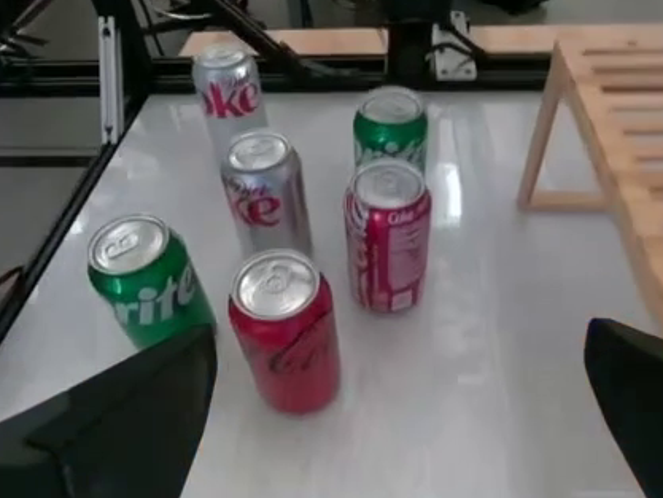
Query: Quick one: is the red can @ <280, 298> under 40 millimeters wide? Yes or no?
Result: no
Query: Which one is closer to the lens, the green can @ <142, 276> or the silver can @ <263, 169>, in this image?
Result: the green can
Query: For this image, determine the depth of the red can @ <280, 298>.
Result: 309 millimeters
